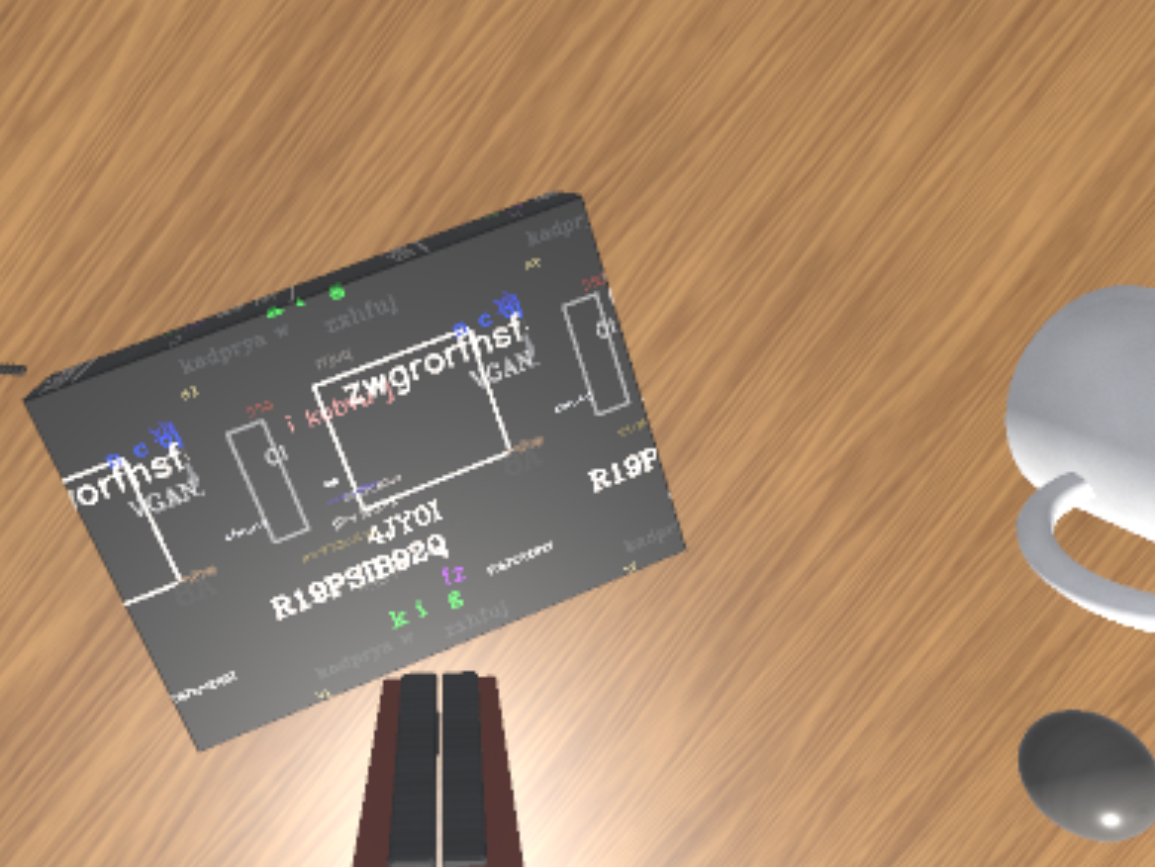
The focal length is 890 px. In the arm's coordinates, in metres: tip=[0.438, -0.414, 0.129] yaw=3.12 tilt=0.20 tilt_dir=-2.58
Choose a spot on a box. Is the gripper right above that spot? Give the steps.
Box: pixel (366, 464)
Going straight down, the gripper lands at: (393, 522)
Offset right in the image: about -0.006 m
Offset up in the image: about 0.017 m
Image right, in the arm's axes = (cos(yaw), sin(yaw)) = (cos(3.12), sin(3.12)) = (-1.000, 0.022)
Image up, in the arm's axes = (-sin(yaw), cos(yaw)) = (-0.022, -1.000)
Move = offset right * image right + offset up * image up = -0.006 * (-1.000, 0.022) + 0.017 * (-0.022, -1.000) = (0.006, -0.017) m
New position = tip + move = (0.438, -0.414) + (0.006, -0.017) = (0.444, -0.431) m
Length of the move = sqrt(0.006^2 + (-0.017)^2) = 0.018 m
Lined up (within 0.02 m)? 0.018 < 0.02, so yes
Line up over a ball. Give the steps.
Ball: pixel (1091, 776)
Going straight down, the gripper lands at: (393, 522)
Offset right in the image: about 0.233 m
Offset up in the image: about -0.115 m
Image right, in the arm's axes = (cos(yaw), sin(yaw)) = (cos(3.12), sin(3.12)) = (-1.000, 0.022)
Image up, in the arm's axes = (-sin(yaw), cos(yaw)) = (-0.022, -1.000)
Move = offset right * image right + offset up * image up = 0.233 * (-1.000, 0.022) + (-0.115) * (-0.022, -1.000) = (-0.230, 0.120) m
New position = tip + move = (0.438, -0.414) + (-0.230, 0.120) = (0.208, -0.294) m
Length of the move = sqrt((-0.230)^2 + 0.120^2) = 0.259 m
Lined up to begin with (within 0.02 m)? 0.259 >= 0.02, so no
